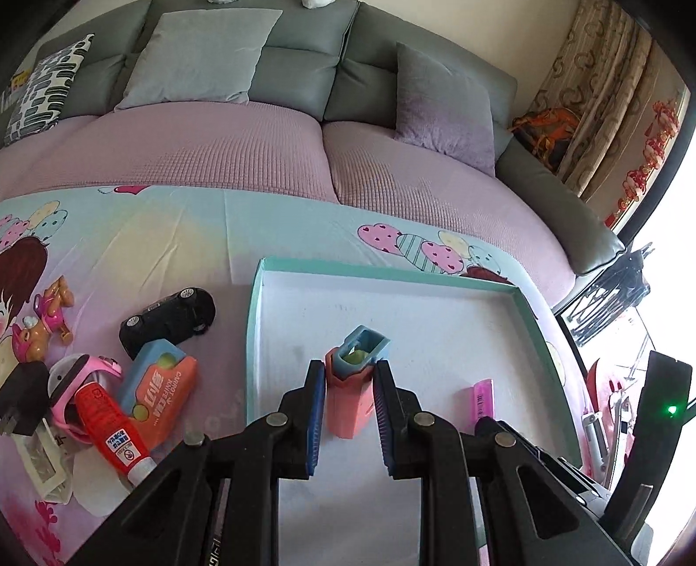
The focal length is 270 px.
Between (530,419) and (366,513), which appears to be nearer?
(366,513)

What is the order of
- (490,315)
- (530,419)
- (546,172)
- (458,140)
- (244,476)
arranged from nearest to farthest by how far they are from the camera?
(244,476) → (530,419) → (490,315) → (458,140) → (546,172)

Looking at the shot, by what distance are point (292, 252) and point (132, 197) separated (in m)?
0.219

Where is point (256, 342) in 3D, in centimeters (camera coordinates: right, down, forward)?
(-6.4, 4.1, 17.7)

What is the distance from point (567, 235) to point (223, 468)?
0.995 metres

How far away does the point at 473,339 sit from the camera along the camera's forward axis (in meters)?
0.245

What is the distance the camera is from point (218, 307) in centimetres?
19.1

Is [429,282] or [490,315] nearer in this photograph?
[429,282]

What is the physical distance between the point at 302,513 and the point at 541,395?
0.867 feet

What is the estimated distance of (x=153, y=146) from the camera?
32.6cm

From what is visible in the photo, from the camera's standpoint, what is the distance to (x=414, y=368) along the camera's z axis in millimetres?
206

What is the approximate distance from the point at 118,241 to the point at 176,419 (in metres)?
0.183

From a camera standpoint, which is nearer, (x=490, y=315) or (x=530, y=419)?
(x=530, y=419)

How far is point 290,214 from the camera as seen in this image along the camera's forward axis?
29.3cm

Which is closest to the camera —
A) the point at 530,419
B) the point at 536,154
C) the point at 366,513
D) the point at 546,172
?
the point at 366,513

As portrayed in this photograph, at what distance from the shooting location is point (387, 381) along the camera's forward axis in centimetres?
9.8

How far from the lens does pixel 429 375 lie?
8.07 inches

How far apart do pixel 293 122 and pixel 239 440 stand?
2.180 ft

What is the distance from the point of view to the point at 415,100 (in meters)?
0.639

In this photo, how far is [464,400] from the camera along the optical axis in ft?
0.648

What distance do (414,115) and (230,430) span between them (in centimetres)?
80.7

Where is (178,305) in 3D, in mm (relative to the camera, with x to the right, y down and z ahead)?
(-112, 13, 153)

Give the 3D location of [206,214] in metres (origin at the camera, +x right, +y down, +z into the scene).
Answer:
(-0.149, -0.074, 0.251)
